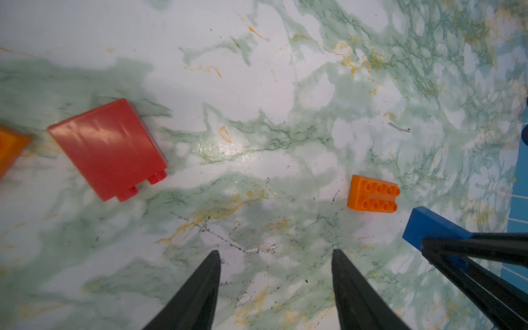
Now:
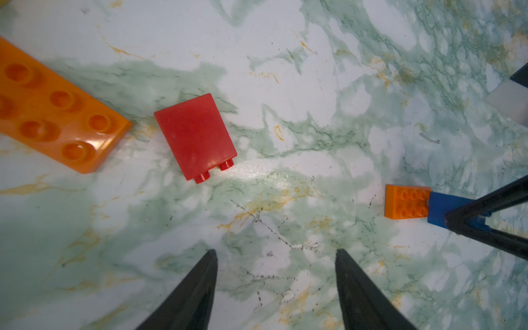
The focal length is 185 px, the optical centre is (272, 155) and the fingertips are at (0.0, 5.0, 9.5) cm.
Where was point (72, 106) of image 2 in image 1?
out of view
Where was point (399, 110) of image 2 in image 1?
[367, 100]
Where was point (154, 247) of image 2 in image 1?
[79, 271]
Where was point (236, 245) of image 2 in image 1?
[181, 258]
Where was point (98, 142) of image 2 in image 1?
out of view
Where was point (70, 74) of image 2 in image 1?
out of view
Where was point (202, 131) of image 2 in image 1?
[116, 144]
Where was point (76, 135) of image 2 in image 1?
out of view
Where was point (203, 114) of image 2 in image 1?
[115, 124]
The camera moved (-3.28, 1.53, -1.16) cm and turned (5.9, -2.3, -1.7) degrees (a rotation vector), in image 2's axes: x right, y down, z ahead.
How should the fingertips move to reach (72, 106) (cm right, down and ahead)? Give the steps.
In image 1: out of view, so can't triangulate
Depth by eye ≈ 8.6 cm
Right of the camera ≈ -9.3 cm
Down from the camera ≈ -2.1 cm
From the fingertips = (right, down, depth) − fingertips = (-9.3, -2.1, 8.6) − (0.0, 5.0, 9.5) = (-9.3, -7.1, -0.9) cm
Between the fingers? no
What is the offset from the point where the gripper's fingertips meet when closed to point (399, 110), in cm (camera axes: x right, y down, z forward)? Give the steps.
In image 1: (367, 100)
Lens distortion: small
With the camera's turn undone = (367, 100) rotated by (-5.9, 2.3, 1.7) degrees = (375, 122)
Shift in x = 375 − 399 = -24 px
Pixels from centre = 375 − 272 = 103 px
Depth = (focal length × move right − pixels from centre × move ahead) ÷ shift = (185 × (-3.28) − 103 × (-1.16)) ÷ (-24) = (-606.8 − (-119.48)) ÷ (-24) = -487.32 ÷ (-24) = 20.3 cm
Right of the camera ≈ 14.0 cm
Down from the camera ≈ -4.5 cm
From the fingertips = (right, down, depth) − fingertips = (14.0, -4.5, 20.3) − (0.0, 5.0, 9.5) = (14.0, -9.5, 10.8) cm
Between the fingers? no
